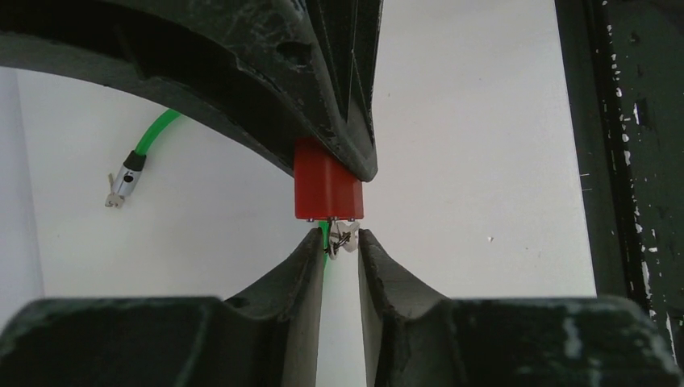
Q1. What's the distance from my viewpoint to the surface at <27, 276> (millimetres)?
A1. The depth is 513 millimetres.

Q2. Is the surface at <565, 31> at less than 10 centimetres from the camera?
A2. Nope

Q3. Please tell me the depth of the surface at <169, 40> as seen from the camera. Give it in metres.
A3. Approximately 0.086 metres.

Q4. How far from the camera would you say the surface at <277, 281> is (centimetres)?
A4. 8.8 centimetres.

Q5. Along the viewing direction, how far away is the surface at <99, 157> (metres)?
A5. 0.463 metres or so.

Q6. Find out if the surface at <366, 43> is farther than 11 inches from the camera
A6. Nope

